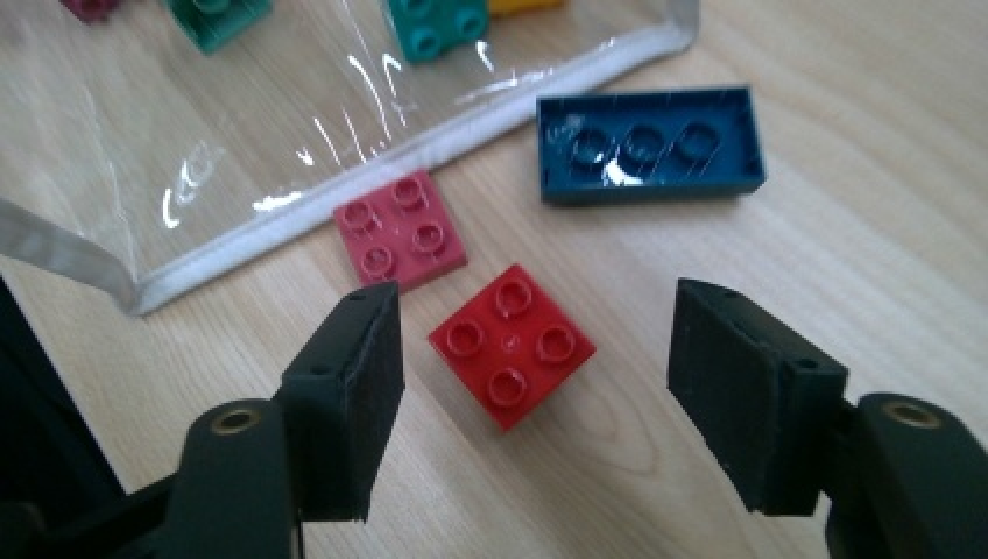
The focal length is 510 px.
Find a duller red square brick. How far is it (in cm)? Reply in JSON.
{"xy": [399, 229], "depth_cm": 14.9}
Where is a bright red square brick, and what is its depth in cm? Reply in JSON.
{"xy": [509, 348], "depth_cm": 12.9}
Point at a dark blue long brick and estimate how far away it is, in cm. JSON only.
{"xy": [651, 140], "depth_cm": 15.1}
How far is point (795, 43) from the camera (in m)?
0.17
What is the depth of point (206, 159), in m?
0.17
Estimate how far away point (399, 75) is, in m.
0.17
